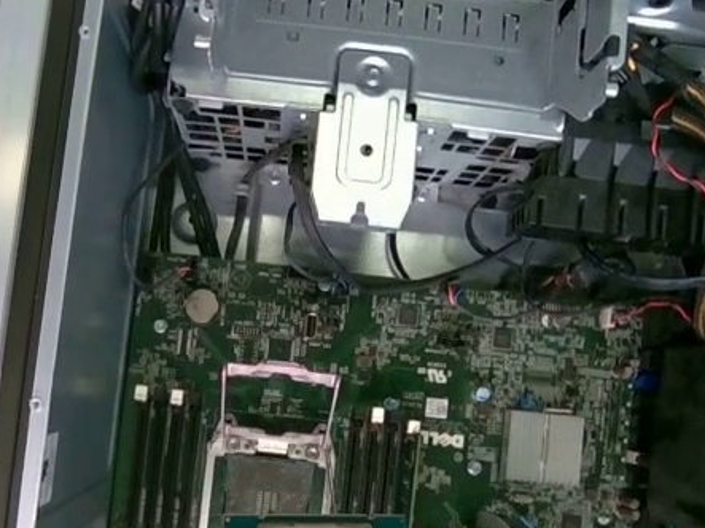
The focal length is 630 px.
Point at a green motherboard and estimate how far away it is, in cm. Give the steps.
Pixel: (467, 414)
Endpoints: (117, 442), (626, 486)
Span in pixels = √((626 − 117)² + (486 − 442)²) = 511 px
Physical span ≈ 30.4 cm
Distance from the camera = focal length × physical span ÷ span in pixels = 630 × 30.4 ÷ 511 = 37.5 cm
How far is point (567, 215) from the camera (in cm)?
30.6
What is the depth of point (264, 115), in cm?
31.6
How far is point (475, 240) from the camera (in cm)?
36.7
